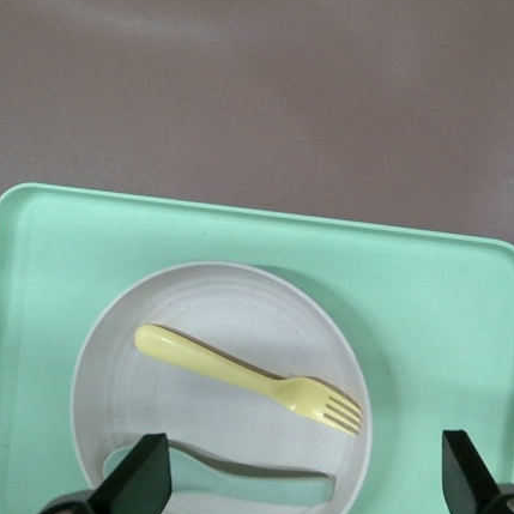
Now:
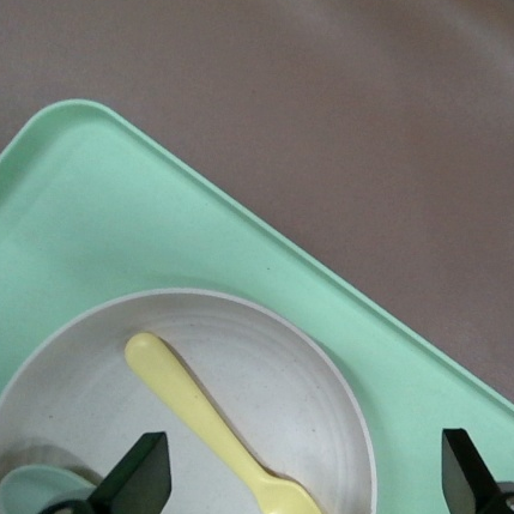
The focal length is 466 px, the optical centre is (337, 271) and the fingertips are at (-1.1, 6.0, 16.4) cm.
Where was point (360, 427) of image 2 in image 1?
[323, 317]
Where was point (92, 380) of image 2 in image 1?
[128, 377]
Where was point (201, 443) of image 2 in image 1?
[221, 383]
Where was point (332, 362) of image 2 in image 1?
[278, 276]
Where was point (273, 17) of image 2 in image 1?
[106, 41]
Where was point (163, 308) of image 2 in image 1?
[143, 301]
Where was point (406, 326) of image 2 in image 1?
[326, 218]
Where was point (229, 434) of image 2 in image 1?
[237, 367]
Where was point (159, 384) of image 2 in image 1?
[172, 356]
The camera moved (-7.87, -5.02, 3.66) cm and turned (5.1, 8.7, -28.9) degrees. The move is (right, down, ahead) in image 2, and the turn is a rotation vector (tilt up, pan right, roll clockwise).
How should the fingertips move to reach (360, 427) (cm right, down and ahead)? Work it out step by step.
In image 1: (323, 317)
Lens distortion: small
Corrected for the turn = (323, 317) rotated by (-5.1, -8.7, 28.9) degrees = (222, 328)
Parallax in x = 222 - 360 = -138 px
Pixels from centre = 222 - 337 = -115 px
Depth = (focal length × move right - pixels from centre × move ahead) / parallax = (466 × (-7.87) - (-115) × 3.66) / (-138) = (-3667.42 - (-420.9)) / (-138) = -3246.52 / (-138) = 23.5 cm
Right of the camera = (x - centre x) × depth / focal length = (360 - 337) × 23.5 / 466 = 1.2 cm
Down from the camera = (y - centre y) × depth / focal length = (427 - 271) × 23.5 / 466 = 7.9 cm
From the fingertips = (right, down, depth) - fingertips = (1.2, 7.9, 23.5) - (-1.1, 6.0, 16.4) = (2.3, 1.9, 7.1) cm
Between the fingers? no
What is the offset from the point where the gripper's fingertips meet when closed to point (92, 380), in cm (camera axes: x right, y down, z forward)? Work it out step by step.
In image 1: (128, 377)
Lens distortion: small
Corrected for the turn = (128, 377) rotated by (-5.1, -8.7, 28.9) degrees = (-5, 285)
Parallax in x = -5 - 92 = -97 px
Pixels from centre = -5 - 337 = -342 px
Depth = (focal length × move right - pixels from centre × move ahead) / parallax = (466 × (-7.87) - (-342) × 3.66) / (-97) = (-3667.42 - (-1251.72)) / (-97) = -2415.7 / (-97) = 24.9 cm
Right of the camera = (x - centre x) × depth / focal length = (92 - 337) × 24.9 / 466 = -13.1 cm
Down from the camera = (y - centre y) × depth / focal length = (380 - 271) × 24.9 / 466 = 5.8 cm
From the fingertips = (right, down, depth) - fingertips = (-13.1, 5.8, 24.9) - (-1.1, 6.0, 16.4) = (-12.0, -0.2, 8.5) cm
Between the fingers? no
